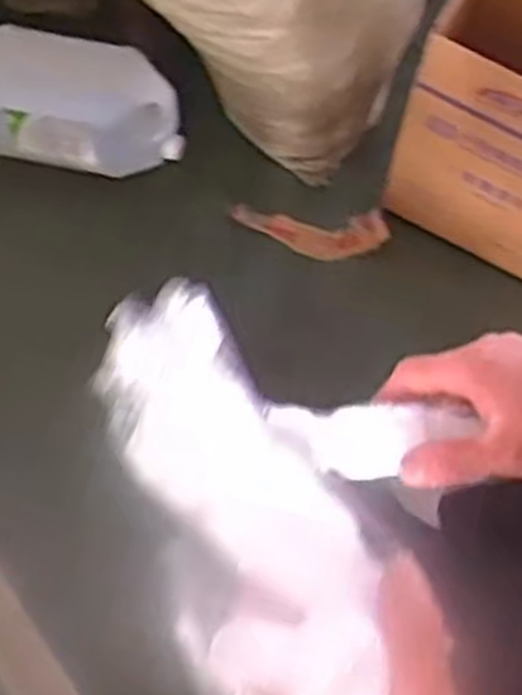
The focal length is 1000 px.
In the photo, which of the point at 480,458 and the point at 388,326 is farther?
the point at 388,326

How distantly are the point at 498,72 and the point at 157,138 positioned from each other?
2.061ft

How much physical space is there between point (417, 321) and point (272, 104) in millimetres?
446

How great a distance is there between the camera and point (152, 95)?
1.619 m

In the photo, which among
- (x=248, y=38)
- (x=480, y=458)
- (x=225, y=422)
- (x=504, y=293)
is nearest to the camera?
(x=225, y=422)

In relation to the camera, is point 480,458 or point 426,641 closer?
point 426,641

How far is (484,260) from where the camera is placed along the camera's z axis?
167.5cm

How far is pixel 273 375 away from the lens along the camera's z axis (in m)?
1.697

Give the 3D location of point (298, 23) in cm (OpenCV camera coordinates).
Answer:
(5.7, -49.5, 147.5)

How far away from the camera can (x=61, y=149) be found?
5.402ft

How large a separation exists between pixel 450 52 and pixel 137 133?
0.572 m

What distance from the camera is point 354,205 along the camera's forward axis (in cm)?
189.1

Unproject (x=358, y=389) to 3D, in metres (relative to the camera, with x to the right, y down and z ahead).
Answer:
(0.164, 0.068, 1.681)

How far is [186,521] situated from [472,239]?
53.62 inches

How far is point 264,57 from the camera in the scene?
5.074ft

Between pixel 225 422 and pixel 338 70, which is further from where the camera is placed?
pixel 338 70

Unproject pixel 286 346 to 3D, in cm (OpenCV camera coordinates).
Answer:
(4.4, -0.3, 170.4)

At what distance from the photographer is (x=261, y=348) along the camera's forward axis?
1.705m

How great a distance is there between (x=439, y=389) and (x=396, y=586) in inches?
7.61

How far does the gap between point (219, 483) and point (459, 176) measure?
1249 mm

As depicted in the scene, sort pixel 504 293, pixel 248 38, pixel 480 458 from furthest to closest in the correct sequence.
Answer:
pixel 504 293, pixel 248 38, pixel 480 458

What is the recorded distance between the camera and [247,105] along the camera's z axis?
167.3 cm

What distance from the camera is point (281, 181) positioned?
180.7cm
